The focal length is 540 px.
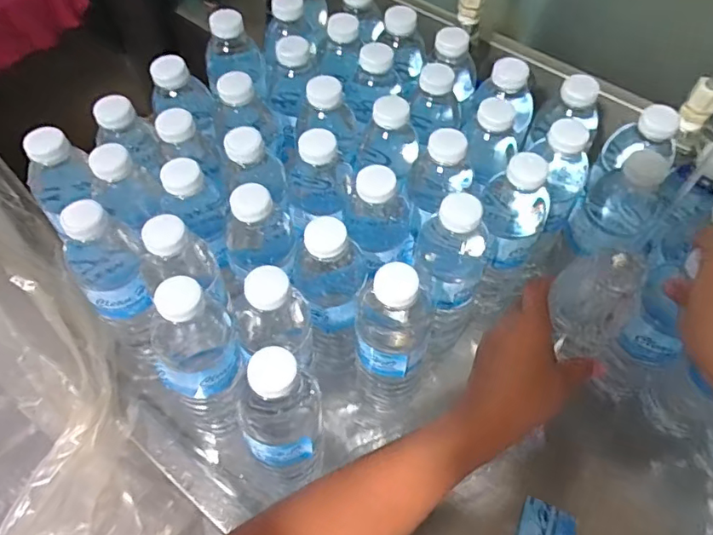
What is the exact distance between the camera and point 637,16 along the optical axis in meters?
0.675

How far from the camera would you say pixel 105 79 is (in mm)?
1115

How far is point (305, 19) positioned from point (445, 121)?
194 mm

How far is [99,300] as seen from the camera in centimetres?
45.6

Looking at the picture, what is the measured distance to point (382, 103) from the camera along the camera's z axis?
1.533 ft

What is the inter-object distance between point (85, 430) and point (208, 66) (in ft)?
1.236

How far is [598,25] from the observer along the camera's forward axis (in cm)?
70.5

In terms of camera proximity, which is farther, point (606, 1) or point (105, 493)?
point (606, 1)

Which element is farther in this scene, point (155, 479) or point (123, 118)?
point (155, 479)

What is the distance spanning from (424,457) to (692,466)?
0.313m

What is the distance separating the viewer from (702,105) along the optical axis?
494mm

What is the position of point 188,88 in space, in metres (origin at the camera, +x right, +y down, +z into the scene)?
(-0.159, -0.170, 0.513)

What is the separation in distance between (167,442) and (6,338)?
20.8 cm

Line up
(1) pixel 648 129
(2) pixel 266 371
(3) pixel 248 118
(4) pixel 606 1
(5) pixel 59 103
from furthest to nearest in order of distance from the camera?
(5) pixel 59 103 > (4) pixel 606 1 > (3) pixel 248 118 > (1) pixel 648 129 > (2) pixel 266 371

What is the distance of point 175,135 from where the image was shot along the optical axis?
18.22 inches

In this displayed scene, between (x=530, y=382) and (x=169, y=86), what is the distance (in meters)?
0.400

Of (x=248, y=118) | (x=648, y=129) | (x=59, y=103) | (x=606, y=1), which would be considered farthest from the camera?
(x=59, y=103)

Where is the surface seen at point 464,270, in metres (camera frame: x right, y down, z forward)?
(0.093, 0.003, 0.467)

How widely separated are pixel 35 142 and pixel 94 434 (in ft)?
0.842

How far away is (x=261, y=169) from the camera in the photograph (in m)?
0.471

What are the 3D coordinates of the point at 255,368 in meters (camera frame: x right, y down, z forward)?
(-0.063, 0.062, 0.334)

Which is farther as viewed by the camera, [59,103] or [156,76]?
[59,103]

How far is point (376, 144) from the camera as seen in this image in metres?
0.485
